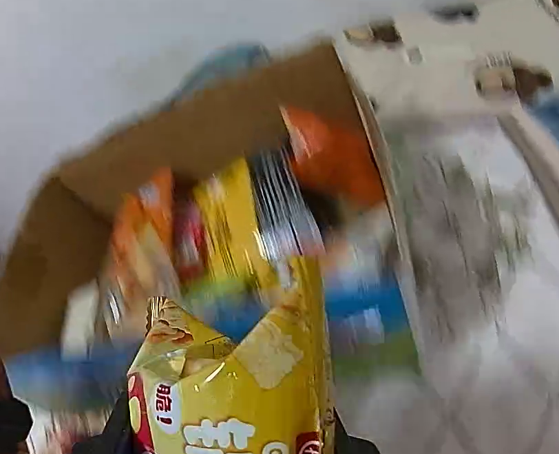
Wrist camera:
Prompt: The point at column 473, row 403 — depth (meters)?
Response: around 0.203 meters

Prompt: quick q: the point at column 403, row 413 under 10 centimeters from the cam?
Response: no

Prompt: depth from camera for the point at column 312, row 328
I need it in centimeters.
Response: around 8.4 centimeters

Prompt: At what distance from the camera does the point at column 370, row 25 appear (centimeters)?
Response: around 96.8 centimeters

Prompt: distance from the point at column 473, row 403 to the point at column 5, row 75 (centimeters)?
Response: around 138.7 centimeters

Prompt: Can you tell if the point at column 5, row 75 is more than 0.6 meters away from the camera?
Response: yes

